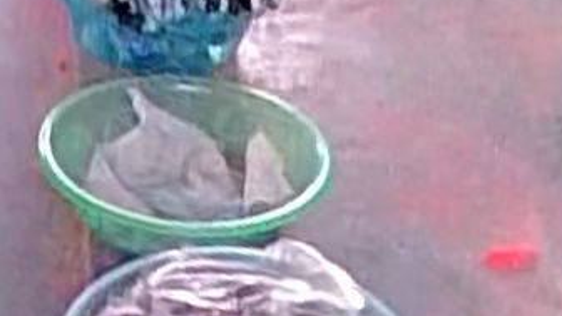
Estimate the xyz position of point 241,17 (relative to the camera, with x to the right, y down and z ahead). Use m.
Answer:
(-0.041, -0.144, 1.374)

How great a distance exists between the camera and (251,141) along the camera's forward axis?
119.7cm

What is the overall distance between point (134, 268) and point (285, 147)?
22.7 cm

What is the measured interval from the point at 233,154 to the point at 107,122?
118mm

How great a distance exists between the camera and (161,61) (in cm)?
143.7

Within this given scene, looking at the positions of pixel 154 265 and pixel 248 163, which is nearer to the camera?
pixel 154 265

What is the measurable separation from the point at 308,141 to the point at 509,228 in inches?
7.33

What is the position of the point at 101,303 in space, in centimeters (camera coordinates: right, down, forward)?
(-12.1, 9.8, 89.4)

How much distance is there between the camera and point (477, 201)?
1.191m

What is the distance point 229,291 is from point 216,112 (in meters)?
0.327

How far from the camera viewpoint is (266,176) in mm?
1173

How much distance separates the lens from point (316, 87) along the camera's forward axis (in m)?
1.521

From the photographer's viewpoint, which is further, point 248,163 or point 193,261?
point 248,163

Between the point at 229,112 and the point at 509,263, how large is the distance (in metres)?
0.282

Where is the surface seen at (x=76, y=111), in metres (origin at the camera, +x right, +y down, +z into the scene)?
(-0.188, -0.043, 1.220)

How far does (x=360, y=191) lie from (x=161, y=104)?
205 millimetres

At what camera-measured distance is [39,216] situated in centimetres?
146.0

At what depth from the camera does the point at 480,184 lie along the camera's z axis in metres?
1.220

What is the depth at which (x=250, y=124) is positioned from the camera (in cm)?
120.1

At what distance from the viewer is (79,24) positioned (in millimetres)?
1477
